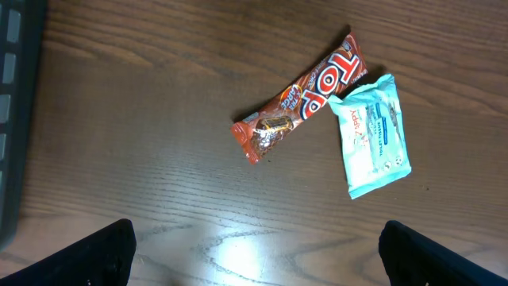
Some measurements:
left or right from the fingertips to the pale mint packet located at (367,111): right
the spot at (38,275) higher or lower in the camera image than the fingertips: lower
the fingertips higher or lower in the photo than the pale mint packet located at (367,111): lower
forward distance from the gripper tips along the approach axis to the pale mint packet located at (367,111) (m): 0.195
